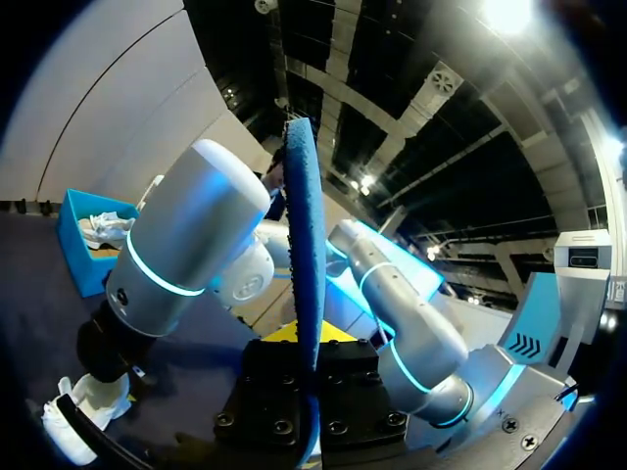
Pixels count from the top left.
**Question:** whats closer to the camera point column 399, row 98 or point column 392, row 226
A. point column 399, row 98
B. point column 392, row 226
**Answer:** A

**Question:** How far is point column 268, row 291 located from point column 347, row 69?
A. 9.01 metres
B. 4.14 metres
**Answer:** B

**Question:** What's the camera's distance to point column 286, row 302?
A. 1.25 metres
B. 2.24 metres
C. 0.70 metres
D. 4.01 metres
**Answer:** B

